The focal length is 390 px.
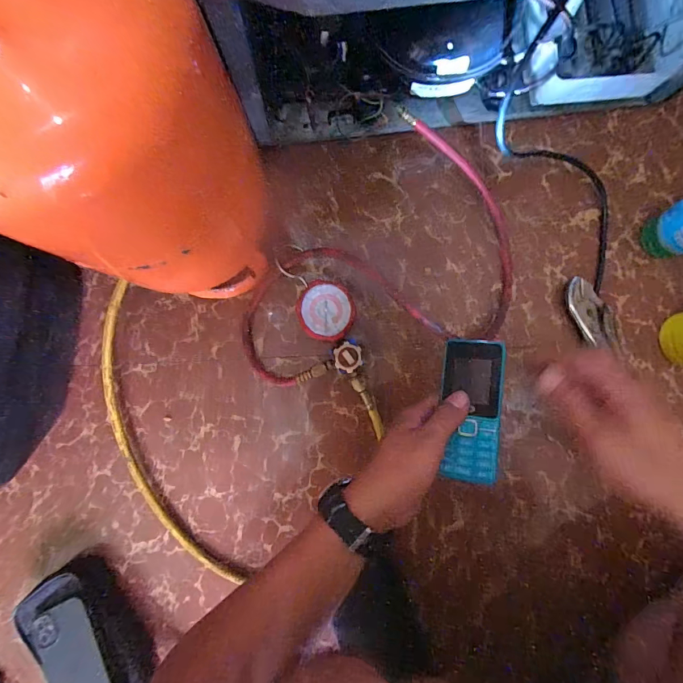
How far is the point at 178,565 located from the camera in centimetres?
50.7

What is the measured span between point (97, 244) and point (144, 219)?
59 millimetres

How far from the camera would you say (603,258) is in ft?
1.702

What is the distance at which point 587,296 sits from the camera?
1.652 feet

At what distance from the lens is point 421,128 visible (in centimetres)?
44.4

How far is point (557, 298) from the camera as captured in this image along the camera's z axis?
1.703 feet

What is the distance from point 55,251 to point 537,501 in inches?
23.06

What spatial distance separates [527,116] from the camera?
1.711 feet

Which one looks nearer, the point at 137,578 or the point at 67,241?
the point at 67,241

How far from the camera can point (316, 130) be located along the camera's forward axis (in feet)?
1.685

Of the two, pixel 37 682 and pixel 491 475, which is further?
pixel 37 682

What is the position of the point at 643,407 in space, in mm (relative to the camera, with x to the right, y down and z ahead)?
(216, 47, 277)

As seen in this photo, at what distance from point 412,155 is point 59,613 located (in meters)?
0.737

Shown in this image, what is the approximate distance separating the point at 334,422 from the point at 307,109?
0.408 metres

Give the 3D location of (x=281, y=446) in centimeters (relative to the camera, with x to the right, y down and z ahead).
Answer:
(-7.9, 13.9, 51.2)

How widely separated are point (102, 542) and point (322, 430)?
0.328 metres

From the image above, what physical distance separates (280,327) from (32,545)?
1.503ft

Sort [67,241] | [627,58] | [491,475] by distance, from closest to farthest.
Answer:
[67,241], [491,475], [627,58]

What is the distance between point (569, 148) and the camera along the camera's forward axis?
0.525m

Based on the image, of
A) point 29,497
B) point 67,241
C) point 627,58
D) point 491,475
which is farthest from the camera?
point 29,497

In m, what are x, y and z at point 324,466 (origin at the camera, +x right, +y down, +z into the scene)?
(-0.023, 0.166, 0.513)

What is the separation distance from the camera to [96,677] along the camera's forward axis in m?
0.470

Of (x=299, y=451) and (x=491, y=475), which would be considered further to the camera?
(x=299, y=451)
